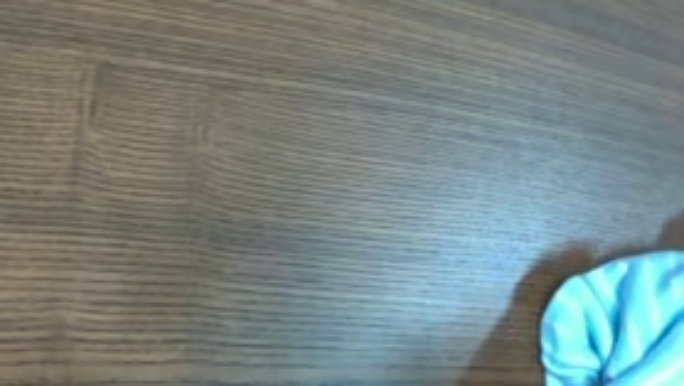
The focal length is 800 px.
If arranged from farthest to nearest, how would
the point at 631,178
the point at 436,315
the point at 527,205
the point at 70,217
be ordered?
the point at 631,178, the point at 527,205, the point at 436,315, the point at 70,217

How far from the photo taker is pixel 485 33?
31.4 cm

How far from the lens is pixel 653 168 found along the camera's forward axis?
14.33 inches

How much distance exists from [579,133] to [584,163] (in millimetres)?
12

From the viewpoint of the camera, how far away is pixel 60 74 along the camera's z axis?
225 mm

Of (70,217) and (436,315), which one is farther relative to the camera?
(436,315)

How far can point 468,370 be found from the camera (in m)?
0.302

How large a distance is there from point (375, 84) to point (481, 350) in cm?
10.7

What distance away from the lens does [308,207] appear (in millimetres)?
268

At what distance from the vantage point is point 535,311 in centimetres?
32.2

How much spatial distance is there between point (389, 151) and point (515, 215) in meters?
0.064

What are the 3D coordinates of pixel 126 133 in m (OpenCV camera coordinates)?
(-0.065, -0.018, 0.235)

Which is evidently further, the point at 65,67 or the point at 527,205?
the point at 527,205

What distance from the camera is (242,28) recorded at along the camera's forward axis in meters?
0.257

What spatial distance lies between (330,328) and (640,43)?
0.649 ft

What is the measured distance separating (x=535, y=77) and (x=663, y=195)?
0.089 metres

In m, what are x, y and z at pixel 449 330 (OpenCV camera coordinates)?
(0.038, 0.050, 0.298)

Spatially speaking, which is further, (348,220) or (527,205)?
(527,205)

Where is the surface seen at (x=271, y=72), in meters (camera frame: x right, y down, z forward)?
(-0.024, -0.040, 0.262)

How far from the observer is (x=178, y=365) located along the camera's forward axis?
241 mm

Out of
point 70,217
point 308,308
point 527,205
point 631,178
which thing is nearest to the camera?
point 70,217

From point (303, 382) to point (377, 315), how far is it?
0.118 feet

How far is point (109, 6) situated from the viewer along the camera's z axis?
23.3 centimetres
